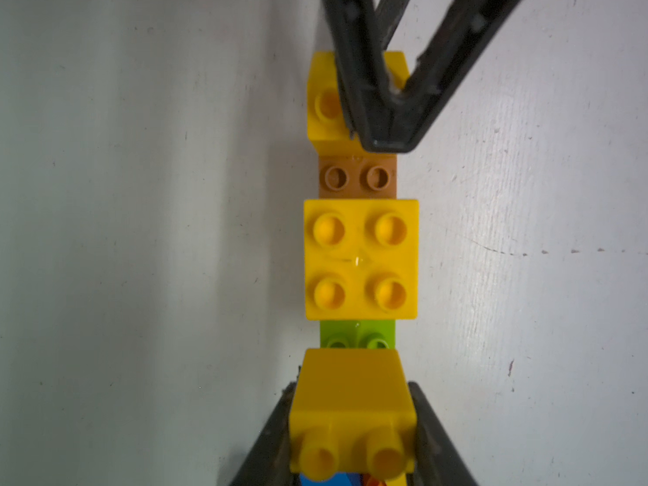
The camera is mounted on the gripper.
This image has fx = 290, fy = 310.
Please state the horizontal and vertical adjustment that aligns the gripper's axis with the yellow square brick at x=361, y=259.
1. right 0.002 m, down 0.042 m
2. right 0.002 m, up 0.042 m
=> 2.
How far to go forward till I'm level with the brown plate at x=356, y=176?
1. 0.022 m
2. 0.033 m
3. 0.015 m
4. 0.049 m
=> 2.
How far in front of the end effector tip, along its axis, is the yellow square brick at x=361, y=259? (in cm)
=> 1.2 cm
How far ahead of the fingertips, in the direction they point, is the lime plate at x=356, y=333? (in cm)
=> 1.8 cm
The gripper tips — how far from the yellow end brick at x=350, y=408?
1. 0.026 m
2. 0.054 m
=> 1.
